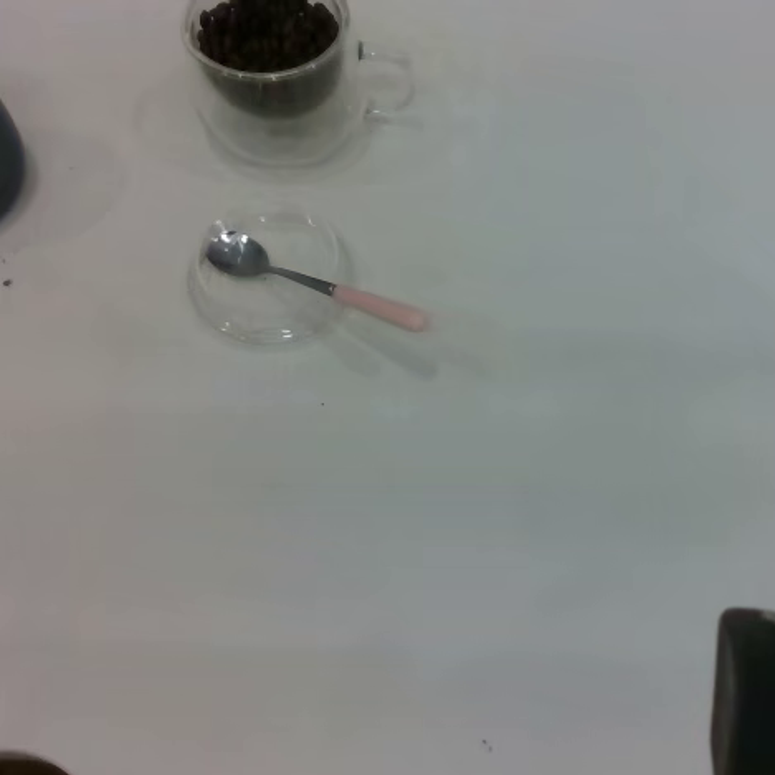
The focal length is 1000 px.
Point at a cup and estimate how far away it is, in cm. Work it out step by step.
Location: (291, 116)
Endpoints: (192, 82), (412, 82)
Size in pixels = 412 − 192 = 220 px
Physical size ≈ 13.2 cm
Depth = focal length × physical size / size in pixels = 1000 × 13.2 / 220 = 60.0 cm
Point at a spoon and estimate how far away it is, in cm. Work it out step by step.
Location: (237, 255)
Endpoints: (209, 245), (427, 318)
Size in pixels = √((427 − 209)² + (318 − 245)²) = 230 px
Physical size ≈ 12.9 cm
Depth = focal length × physical size / size in pixels = 1000 × 12.9 / 230 = 56.1 cm
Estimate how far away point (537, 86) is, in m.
0.63
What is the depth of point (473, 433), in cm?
51.4
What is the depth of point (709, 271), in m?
0.57
